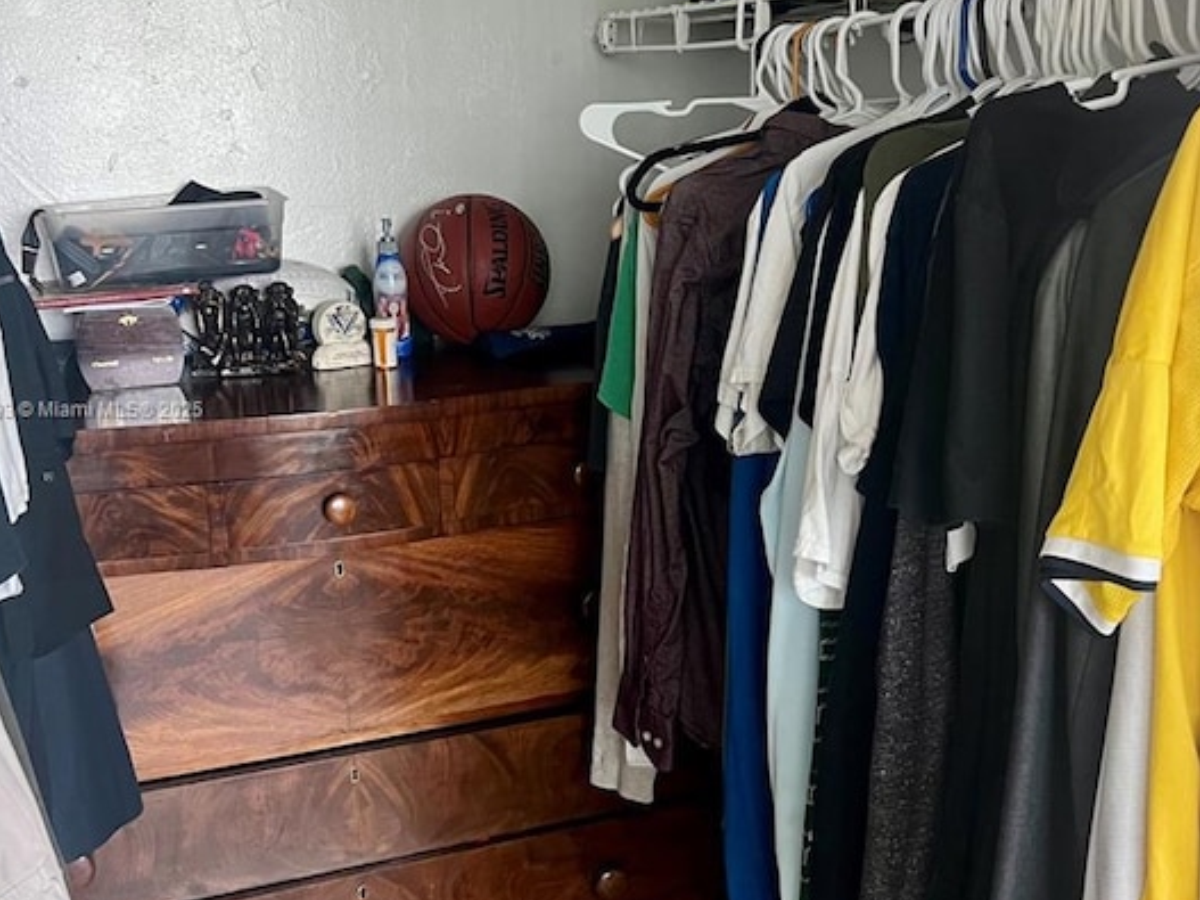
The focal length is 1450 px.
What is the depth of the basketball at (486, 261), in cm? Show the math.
Opposite edges: (470, 193), (470, 345)
Physical size: about 23.4 cm
Size in the image = 345 - 193 = 152 px
Depth = focal length * physical size / size in the image = 1450 * 23.4 / 152 = 223.2 cm
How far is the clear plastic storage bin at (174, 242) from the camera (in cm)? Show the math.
Opposite edges: (35, 253), (283, 231)
Physical size: about 35.6 cm
Size in the image = sqrt((283 - 35)^2 + (253 - 231)^2) = 249 px
Depth = focal length * physical size / size in the image = 1450 * 35.6 / 249 = 207.3 cm
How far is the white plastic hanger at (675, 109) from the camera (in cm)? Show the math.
Opposite edges: (588, 104), (774, 104)
Physical size: about 25.6 cm
Size in the image = 774 - 588 = 186 px
Depth = focal length * physical size / size in the image = 1450 * 25.6 / 186 = 199.6 cm
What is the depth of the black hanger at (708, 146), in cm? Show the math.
Opposite edges: (619, 210), (806, 96)
Physical size: about 28.0 cm
Size in the image = sqrt((806 - 619)^2 + (210 - 96)^2) = 219 px
Depth = focal length * physical size / size in the image = 1450 * 28.0 / 219 = 185.4 cm
